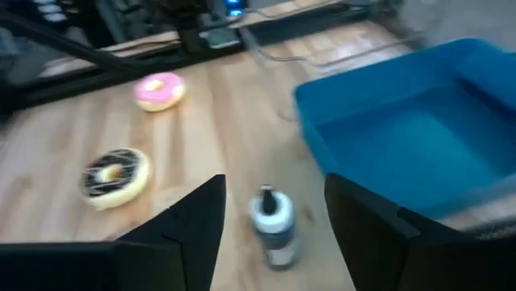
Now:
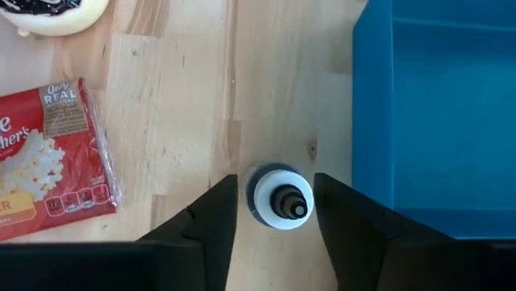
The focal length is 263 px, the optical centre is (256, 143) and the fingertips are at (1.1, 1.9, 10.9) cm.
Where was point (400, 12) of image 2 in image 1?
[318, 117]
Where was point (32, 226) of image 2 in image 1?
out of view
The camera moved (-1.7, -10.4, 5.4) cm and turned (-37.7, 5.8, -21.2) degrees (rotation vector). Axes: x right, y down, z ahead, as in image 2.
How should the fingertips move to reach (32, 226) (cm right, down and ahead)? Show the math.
Match in image 1: out of view, so can't triangulate
Depth by eye ≈ 18.4 cm
Right of the camera ≈ -15.9 cm
Down from the camera ≈ 5.9 cm
Offset = (right, down, depth) - fingertips = (-15.9, 5.9, 18.4) - (1.1, 1.9, 10.9) = (-17.0, 4.0, 7.5) cm
Between the fingers? no
